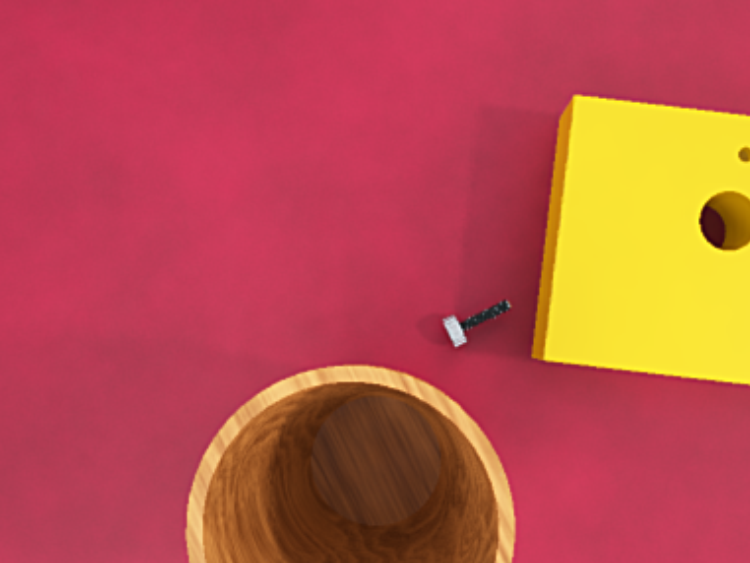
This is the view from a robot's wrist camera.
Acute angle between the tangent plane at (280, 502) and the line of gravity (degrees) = 8
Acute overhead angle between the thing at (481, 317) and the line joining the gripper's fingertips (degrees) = 27
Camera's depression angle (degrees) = 85
